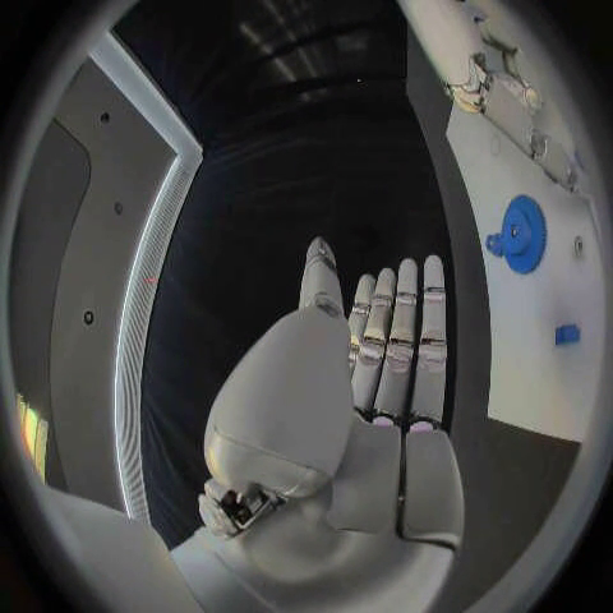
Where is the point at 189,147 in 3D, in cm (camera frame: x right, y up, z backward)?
(-112.4, 119.1, -111.0)

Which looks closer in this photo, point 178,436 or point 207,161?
point 178,436

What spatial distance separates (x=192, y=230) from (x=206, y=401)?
0.88 metres

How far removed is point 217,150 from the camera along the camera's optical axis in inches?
47.01

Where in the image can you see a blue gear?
(521,233)

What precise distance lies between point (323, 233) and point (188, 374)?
81.3 cm

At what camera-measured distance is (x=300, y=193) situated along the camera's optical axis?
725 millimetres

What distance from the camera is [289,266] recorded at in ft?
2.14

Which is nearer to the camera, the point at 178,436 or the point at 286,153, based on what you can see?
the point at 178,436

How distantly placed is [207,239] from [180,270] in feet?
0.83

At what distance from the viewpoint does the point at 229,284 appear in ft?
2.40

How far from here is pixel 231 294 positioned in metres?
0.71

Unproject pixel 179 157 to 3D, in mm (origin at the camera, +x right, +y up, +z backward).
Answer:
(-1172, 1071, -1057)

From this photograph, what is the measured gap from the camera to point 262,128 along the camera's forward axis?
40.45 inches

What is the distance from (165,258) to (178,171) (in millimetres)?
661

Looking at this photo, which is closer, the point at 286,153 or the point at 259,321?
the point at 259,321

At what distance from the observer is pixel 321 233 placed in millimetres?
644

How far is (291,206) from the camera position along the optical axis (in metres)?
0.72
